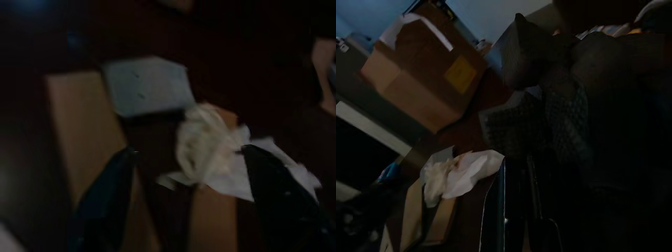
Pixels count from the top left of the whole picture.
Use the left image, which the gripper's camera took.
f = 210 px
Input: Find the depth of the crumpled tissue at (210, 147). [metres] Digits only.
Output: 0.174
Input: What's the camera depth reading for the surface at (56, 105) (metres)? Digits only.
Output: 0.165
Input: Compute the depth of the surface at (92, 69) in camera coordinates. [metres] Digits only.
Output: 0.192
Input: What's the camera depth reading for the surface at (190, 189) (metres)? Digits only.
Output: 0.174
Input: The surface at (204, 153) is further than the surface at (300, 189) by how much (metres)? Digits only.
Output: 0.101
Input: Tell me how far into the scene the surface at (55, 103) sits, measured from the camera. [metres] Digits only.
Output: 0.165
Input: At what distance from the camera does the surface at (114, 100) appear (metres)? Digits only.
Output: 0.185
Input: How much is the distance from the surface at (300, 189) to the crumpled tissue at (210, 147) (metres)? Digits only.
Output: 0.103
